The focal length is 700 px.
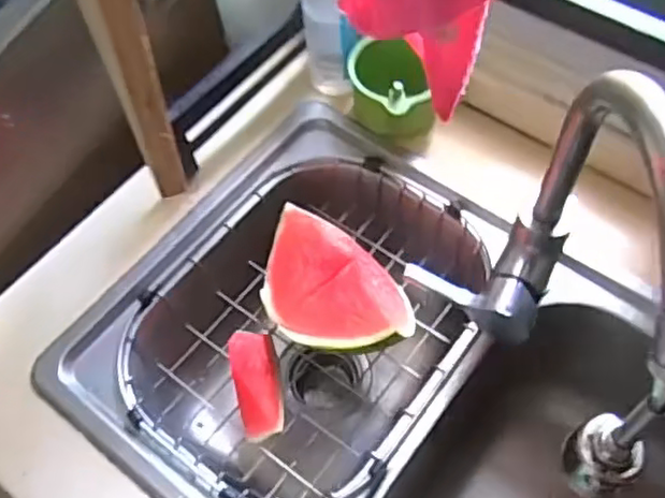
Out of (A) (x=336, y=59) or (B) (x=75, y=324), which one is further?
(A) (x=336, y=59)

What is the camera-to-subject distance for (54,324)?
2.191 ft

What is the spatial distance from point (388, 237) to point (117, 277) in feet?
0.972

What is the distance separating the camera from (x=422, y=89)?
2.360 ft

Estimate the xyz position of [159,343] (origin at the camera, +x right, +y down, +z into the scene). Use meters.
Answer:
(-0.178, 0.098, 0.715)

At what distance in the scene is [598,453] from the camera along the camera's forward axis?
0.456m

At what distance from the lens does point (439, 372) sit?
2.054ft

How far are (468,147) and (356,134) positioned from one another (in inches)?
4.93

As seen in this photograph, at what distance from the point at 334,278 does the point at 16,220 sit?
0.342 meters

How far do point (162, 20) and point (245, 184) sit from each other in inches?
8.77

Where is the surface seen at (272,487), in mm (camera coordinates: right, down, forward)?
(-56, 223, 647)

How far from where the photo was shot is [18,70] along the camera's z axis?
663 millimetres

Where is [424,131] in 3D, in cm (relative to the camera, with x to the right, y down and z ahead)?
(10.2, -13.0, 76.6)

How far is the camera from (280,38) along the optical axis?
2.449 feet

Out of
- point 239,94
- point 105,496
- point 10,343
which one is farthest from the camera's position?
point 239,94

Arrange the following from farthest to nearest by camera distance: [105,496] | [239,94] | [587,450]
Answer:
[239,94] > [105,496] > [587,450]

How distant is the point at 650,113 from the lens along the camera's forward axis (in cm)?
35.8

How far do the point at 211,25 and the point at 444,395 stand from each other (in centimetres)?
55.4

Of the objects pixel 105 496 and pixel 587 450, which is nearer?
pixel 587 450

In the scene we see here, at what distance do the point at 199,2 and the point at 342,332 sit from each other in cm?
46.2

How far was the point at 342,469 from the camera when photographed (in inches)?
25.54

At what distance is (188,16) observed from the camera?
0.838 meters
